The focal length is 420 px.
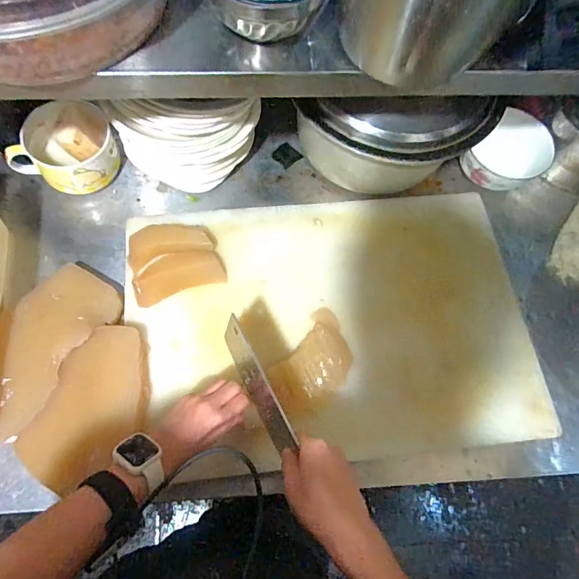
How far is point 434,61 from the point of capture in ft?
1.349

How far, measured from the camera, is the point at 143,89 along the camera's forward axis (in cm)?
51.0

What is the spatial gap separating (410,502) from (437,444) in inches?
32.15

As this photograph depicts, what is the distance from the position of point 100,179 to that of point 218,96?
25.4cm

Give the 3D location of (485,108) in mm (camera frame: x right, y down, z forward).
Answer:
(282, -262, 621)

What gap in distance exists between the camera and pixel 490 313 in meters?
0.661

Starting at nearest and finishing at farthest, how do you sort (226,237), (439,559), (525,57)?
(525,57)
(226,237)
(439,559)

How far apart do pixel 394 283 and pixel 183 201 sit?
0.378 meters

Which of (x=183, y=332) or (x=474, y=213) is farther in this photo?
(x=474, y=213)

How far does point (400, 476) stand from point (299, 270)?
32.7cm

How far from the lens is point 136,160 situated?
695 millimetres

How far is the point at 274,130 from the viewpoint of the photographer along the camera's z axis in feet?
2.567

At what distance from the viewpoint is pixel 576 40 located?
44.6cm

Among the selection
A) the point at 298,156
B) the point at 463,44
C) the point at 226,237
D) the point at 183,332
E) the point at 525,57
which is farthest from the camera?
the point at 298,156

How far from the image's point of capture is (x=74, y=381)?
542 mm

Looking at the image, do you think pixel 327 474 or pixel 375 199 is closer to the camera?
pixel 327 474

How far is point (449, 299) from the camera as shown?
2.212 feet

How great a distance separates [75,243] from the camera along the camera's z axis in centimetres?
67.7

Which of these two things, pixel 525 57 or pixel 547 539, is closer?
pixel 525 57

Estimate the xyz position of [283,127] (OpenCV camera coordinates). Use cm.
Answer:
(-1.2, -30.3, 78.1)

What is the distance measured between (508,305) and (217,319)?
44.6 centimetres

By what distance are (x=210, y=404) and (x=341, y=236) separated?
35.0 cm

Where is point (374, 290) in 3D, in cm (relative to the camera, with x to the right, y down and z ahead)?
(13.3, 0.2, 67.0)
